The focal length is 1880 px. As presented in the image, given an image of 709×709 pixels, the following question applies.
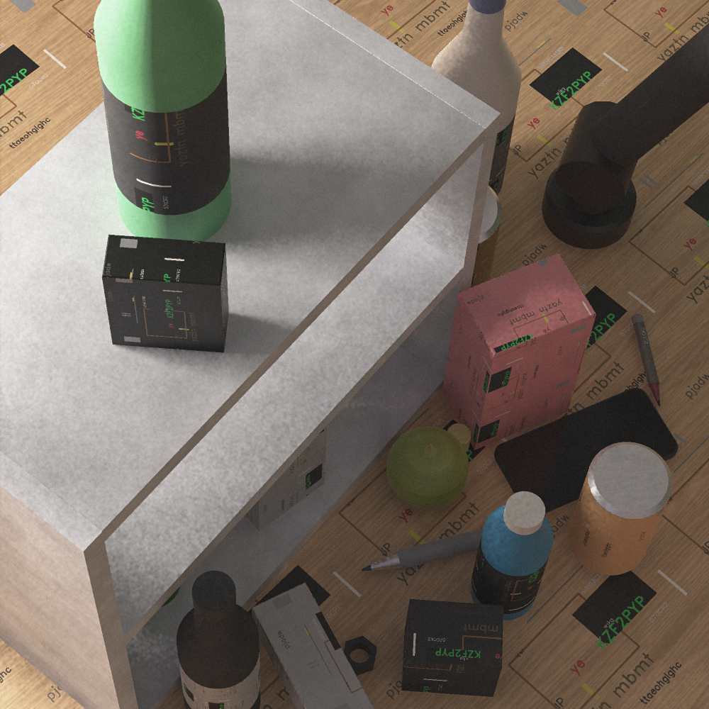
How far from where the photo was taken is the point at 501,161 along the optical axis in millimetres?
1632

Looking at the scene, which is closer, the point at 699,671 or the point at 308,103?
the point at 308,103

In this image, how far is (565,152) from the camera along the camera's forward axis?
162.8 cm

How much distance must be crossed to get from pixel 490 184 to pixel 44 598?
580 millimetres

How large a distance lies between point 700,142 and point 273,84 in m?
0.596

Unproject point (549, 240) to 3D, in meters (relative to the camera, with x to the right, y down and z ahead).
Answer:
(0.177, -0.103, 1.710)

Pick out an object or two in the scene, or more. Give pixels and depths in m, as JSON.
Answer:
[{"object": "box", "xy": [452, 647], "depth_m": 1.445}]

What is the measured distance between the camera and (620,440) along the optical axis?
5.266 ft

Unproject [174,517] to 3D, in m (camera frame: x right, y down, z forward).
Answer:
(-0.129, 0.117, 1.348)

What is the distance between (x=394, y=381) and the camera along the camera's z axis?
5.299 ft

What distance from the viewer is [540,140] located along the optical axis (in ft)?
5.788

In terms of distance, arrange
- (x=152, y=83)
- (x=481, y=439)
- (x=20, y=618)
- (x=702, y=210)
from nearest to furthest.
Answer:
(x=152, y=83) < (x=20, y=618) < (x=481, y=439) < (x=702, y=210)

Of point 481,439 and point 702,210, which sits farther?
point 702,210

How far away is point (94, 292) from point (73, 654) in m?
0.297

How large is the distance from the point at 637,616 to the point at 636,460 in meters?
0.148

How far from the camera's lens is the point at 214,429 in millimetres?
1383

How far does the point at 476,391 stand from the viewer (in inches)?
60.43

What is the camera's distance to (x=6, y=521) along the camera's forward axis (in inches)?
47.69
